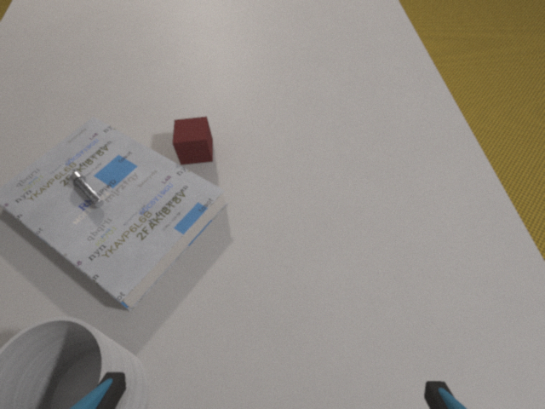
(1) What distance is the book at column 129, row 215 from the camera at? In centimeters, please.
Solution: 42.1 centimeters
(2) What distance is point column 361, row 402 from the camera at? In centimeters, please.
Solution: 32.8 centimeters
(3) What distance is the mug at column 65, row 366 from the camera at? In centimeters, please.
Solution: 34.7 centimeters
(4) What distance is point column 271, row 171 from the camera at? In centimeters, please.
Solution: 47.8 centimeters
(5) What distance is the cube at column 192, row 141 from the camera at? In centimeters, please.
Solution: 45.9 centimeters
(6) What distance is the bolt at column 85, row 188 from the camera at? In centimeters, please.
Solution: 43.1 centimeters
(7) Can you measure point column 495, row 259 to the mug at column 65, row 366? In centimeters, please.
Solution: 43.2 centimeters
(8) Depth comparison between point column 495, row 259 and point column 454, row 54: which is farther?
Solution: point column 454, row 54
